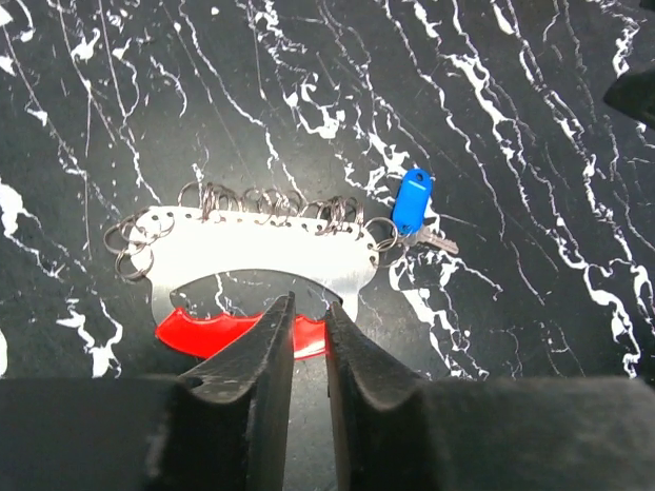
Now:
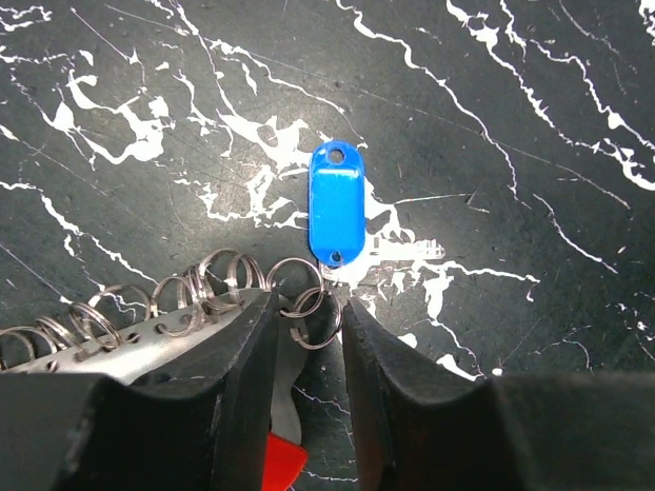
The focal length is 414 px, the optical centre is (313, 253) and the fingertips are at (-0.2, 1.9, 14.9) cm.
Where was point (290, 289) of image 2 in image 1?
[375, 235]
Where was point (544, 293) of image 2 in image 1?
[503, 299]
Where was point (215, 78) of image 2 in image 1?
[372, 113]
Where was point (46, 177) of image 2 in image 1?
[272, 124]
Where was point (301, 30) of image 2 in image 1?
[421, 110]
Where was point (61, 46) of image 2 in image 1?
[305, 66]
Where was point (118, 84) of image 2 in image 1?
[325, 96]
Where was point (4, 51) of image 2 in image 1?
[278, 57]
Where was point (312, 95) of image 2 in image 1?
[416, 142]
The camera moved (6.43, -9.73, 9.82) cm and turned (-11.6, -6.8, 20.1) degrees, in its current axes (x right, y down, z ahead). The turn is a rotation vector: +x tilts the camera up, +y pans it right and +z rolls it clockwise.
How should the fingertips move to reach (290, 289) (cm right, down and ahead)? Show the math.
In image 1: (375, 235)
Lens distortion: small
With the camera's turn undone = (375, 235) rotated by (11.6, 6.8, -20.1) degrees = (403, 119)
Disparity in y = 119 - 289 = -170 px
Pixels from centre = 119 - 253 = -134 px
Depth = (focal length × move down - pixels from centre × move ahead) / disparity = (414 × (-9.73) - (-134) × 9.82) / (-170) = (-4028.22 - (-1315.88)) / (-170) = -2712.34 / (-170) = 16.0 cm
Right of the camera = (x - centre x) × depth / focal length = (290 - 313) × 16.0 / 414 = -0.9 cm
Down from the camera = (y - centre y) × depth / focal length = (289 - 253) × 16.0 / 414 = 1.4 cm
From the fingertips = (right, down, depth) - fingertips = (-0.9, 1.4, 16.0) - (-0.2, 1.9, 14.9) = (-0.7, -0.5, 1.1) cm
Between the fingers? maybe
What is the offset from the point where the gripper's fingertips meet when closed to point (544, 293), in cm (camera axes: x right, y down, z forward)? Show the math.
In image 1: (503, 299)
Lens distortion: small
With the camera's turn undone = (503, 299) rotated by (11.6, 6.8, -20.1) degrees = (558, 134)
Disparity in y = 134 - 293 = -159 px
Pixels from centre = 134 - 253 = -119 px
Depth = (focal length × move down - pixels from centre × move ahead) / disparity = (414 × (-9.73) - (-119) × 9.82) / (-159) = (-4028.22 - (-1168.58)) / (-159) = -2859.64 / (-159) = 18.0 cm
Right of the camera ≈ 10.2 cm
Down from the camera ≈ 1.7 cm
From the fingertips = (right, down, depth) - fingertips = (10.2, 1.7, 18.0) - (-0.2, 1.9, 14.9) = (10.4, -0.2, 3.1) cm
Between the fingers? no
